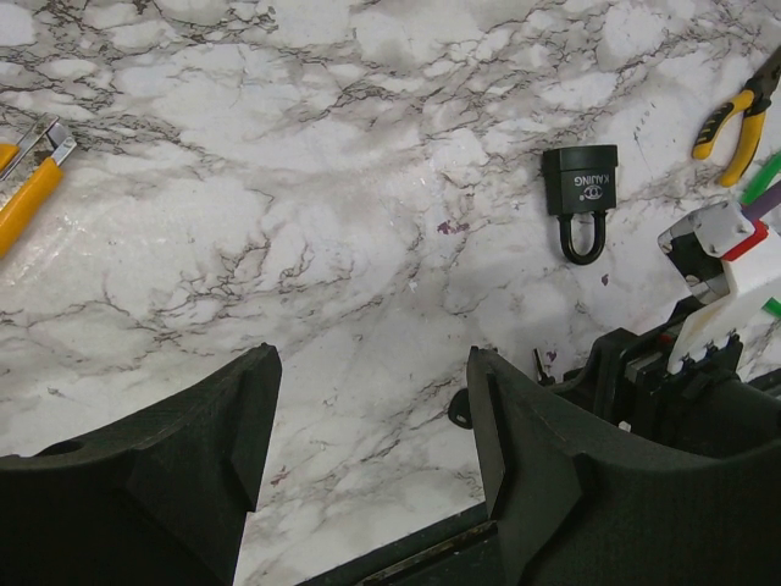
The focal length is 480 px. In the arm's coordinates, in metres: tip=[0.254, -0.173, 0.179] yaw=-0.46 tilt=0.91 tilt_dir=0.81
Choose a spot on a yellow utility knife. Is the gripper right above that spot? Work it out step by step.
Yellow utility knife: pixel (17, 213)
Going straight down, the gripper lands at: (291, 323)
Gap right in the image ≈ -0.139 m
Gap up in the image ≈ 0.060 m
Image right, in the arm's axes = (cos(yaw), sin(yaw)) = (cos(-0.46), sin(-0.46)) = (0.896, -0.444)
Image up, in the arm's axes = (-sin(yaw), cos(yaw)) = (0.444, 0.896)
Move = gap right × image right + gap up × image up = -0.139 × (0.896, -0.444) + 0.060 × (0.444, 0.896) = (-0.098, 0.115) m
New position = tip + move = (0.254, -0.173) + (-0.098, 0.115) = (0.156, -0.058) m
Distance to move = √((-0.098)² + 0.115²) = 0.151 m
Lined up (within 0.02 m)? 0.151 ≥ 0.02, so no
